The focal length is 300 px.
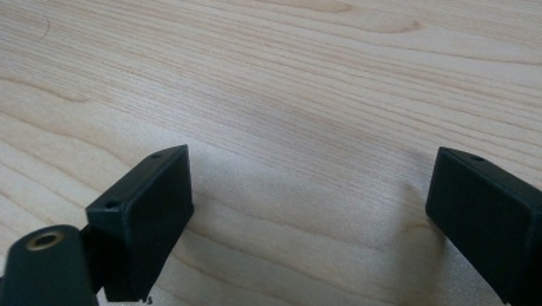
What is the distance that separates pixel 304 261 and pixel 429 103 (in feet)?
0.266

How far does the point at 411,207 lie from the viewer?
10.3cm

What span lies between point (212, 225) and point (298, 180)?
0.033 metres

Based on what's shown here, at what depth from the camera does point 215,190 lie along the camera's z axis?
0.108m

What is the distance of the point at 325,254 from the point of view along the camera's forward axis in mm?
97

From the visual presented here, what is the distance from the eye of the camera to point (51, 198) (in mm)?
108

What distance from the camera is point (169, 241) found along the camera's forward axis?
0.255 ft

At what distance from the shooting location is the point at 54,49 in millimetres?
140

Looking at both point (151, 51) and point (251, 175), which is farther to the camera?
point (151, 51)

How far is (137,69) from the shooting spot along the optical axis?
133 millimetres

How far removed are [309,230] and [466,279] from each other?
0.167 ft

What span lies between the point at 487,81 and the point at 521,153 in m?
0.034

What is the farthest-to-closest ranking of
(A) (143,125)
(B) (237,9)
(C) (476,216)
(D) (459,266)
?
(B) (237,9) → (A) (143,125) → (D) (459,266) → (C) (476,216)

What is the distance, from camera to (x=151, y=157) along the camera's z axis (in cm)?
8.3

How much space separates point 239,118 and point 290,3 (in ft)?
0.235

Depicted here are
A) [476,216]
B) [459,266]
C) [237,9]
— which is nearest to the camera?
[476,216]

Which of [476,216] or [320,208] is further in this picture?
[320,208]

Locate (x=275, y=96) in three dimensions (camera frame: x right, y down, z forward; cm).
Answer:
(0.2, -2.4, 12.5)

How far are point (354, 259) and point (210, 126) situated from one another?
0.071 m

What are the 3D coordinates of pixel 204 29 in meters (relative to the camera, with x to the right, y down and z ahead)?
(-0.032, -0.059, 0.143)

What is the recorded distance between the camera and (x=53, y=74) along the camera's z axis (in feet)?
0.439

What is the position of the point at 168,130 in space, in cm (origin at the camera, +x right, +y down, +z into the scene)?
(-4.0, -0.9, 11.9)
